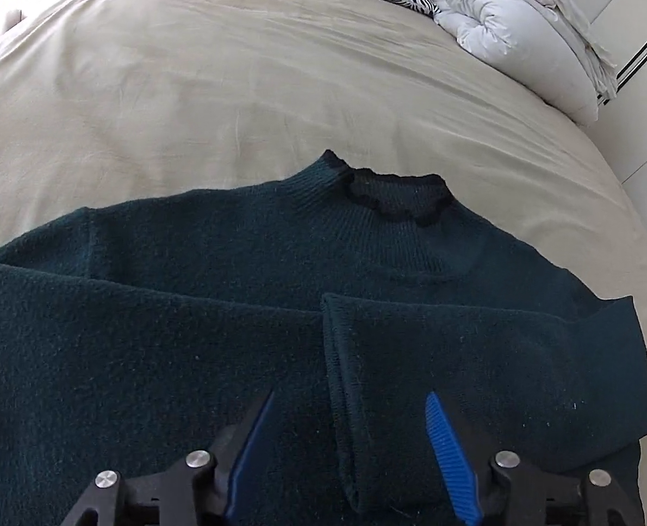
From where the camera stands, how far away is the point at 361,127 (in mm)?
286

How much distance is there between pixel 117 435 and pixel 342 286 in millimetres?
134

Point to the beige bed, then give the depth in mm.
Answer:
[188, 66], 269 mm

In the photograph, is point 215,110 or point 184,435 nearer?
point 184,435

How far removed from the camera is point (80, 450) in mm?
93

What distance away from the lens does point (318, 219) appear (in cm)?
20.1

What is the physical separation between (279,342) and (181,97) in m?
0.22

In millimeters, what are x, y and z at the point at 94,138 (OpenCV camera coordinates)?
(-162, -93, 186)

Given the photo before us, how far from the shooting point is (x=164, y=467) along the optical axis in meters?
0.10

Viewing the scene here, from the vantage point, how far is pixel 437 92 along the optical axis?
441mm

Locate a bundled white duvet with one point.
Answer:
(520, 23)

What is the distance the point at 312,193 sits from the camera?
0.21 metres

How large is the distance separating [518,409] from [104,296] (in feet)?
0.74

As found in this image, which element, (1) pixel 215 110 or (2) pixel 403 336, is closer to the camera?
(2) pixel 403 336

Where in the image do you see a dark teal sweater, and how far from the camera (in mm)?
(162, 343), 128 mm

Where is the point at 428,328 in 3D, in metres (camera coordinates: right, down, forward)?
(0.054, 0.034, 0.166)

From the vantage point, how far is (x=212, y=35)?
329 mm

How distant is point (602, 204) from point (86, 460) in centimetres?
79.3

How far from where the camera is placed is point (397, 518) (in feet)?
0.38
